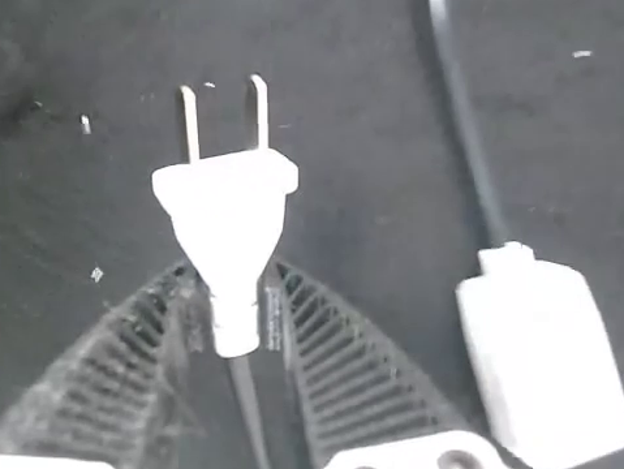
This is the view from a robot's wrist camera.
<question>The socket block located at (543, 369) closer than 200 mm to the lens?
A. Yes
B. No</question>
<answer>A.</answer>
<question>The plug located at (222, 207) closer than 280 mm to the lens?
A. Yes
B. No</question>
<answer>A.</answer>
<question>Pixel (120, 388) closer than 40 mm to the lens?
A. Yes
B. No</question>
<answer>B.</answer>
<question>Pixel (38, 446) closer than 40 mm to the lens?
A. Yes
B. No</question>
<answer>B.</answer>
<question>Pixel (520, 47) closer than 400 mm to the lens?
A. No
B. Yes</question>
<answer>B.</answer>
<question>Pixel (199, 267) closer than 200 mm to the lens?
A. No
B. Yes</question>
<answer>B.</answer>
